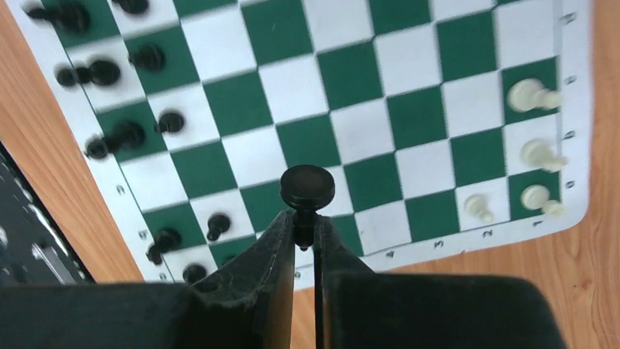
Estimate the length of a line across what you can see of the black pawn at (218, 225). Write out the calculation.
Physical size ~ 1.8 cm
Edges: (217, 239), (219, 213)
Size in pixels = sqrt((219 - 217)**2 + (239 - 213)**2) = 26 px
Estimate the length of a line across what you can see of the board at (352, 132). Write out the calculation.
Physical size ~ 34.7 cm
Edges: (73, 132), (590, 132)
Size in pixels = 590 - 73 = 517 px
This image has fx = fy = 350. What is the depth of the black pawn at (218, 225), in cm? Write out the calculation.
Depth = focal length * physical size / size in pixels = 350 * 1.8 / 26 = 24.2 cm
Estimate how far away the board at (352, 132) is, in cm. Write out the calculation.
Depth = focal length * physical size / size in pixels = 350 * 34.7 / 517 = 23.5 cm
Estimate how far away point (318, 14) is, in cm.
20.8
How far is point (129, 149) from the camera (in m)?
0.235
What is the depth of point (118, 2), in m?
0.197
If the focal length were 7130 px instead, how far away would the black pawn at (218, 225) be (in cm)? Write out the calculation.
Depth = focal length * physical size / size in pixels = 7130 * 1.8 / 26 = 493.6 cm
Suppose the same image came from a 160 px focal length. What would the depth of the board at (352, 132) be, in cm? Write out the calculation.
Depth = focal length * physical size / size in pixels = 160 * 34.7 / 517 = 10.7 cm
